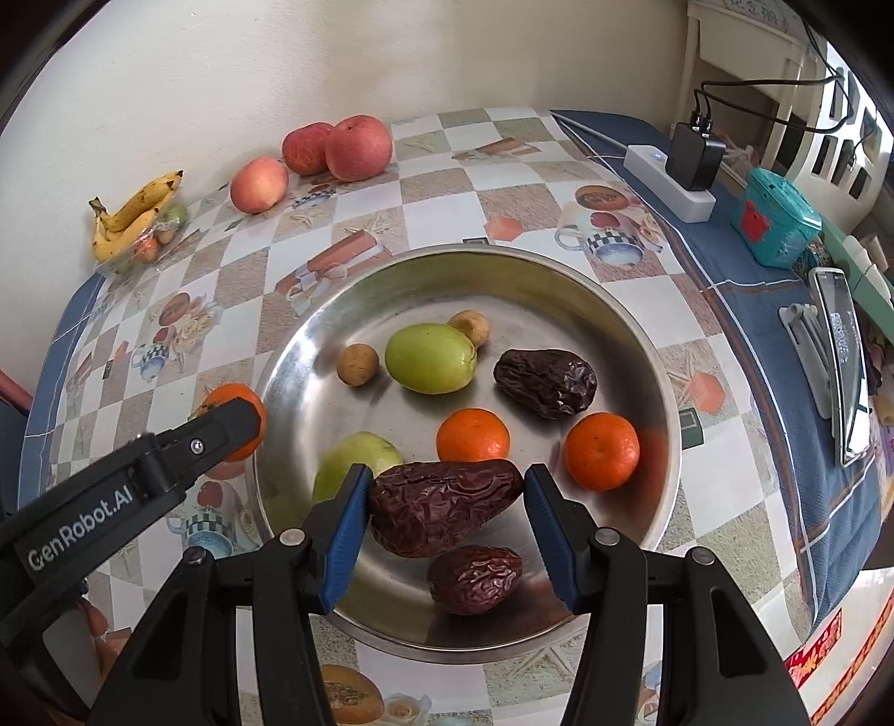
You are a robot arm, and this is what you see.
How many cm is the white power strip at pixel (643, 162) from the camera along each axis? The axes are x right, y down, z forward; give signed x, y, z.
[21.7, -24.2, 27.0]
